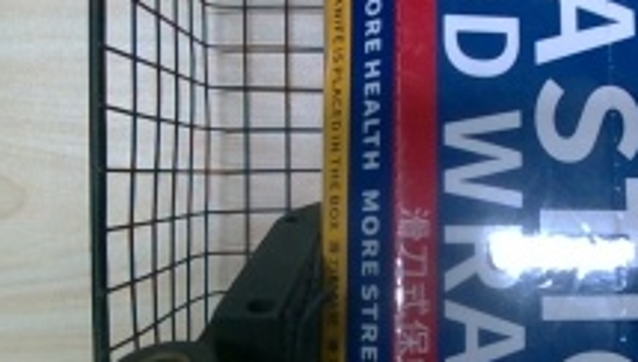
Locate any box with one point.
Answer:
(x=550, y=221)
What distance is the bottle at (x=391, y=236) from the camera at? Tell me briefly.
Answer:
I don't see a bottle.
